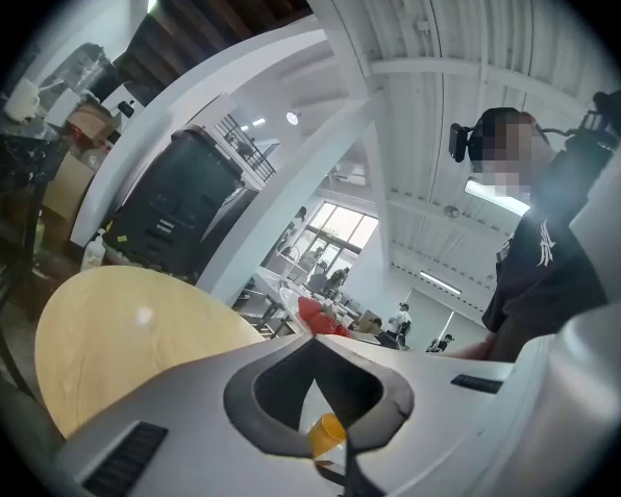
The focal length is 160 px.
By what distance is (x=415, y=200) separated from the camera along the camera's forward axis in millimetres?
2099

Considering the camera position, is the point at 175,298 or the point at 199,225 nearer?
the point at 175,298

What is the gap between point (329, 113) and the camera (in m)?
3.544

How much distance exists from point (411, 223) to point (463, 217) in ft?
3.404

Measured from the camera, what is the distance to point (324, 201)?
5678mm

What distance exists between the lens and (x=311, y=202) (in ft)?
18.957

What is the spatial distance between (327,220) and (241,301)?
4232 millimetres

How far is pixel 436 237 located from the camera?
247.8 cm

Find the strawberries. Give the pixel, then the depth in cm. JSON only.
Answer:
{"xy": [314, 311], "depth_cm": 18.8}

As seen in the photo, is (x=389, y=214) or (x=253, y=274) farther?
(x=389, y=214)

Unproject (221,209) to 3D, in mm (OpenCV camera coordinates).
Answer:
(-855, -373, 1389)

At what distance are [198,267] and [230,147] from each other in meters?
5.600

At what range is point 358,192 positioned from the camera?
510.9 centimetres

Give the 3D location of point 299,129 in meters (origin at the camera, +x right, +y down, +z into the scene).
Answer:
(-0.418, -4.176, 4.794)

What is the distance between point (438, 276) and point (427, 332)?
68.70 inches

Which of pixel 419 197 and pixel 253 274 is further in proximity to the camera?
pixel 419 197

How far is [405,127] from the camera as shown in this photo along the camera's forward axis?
1306 millimetres

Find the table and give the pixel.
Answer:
(119, 330)

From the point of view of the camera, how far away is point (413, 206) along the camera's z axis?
2.087 meters
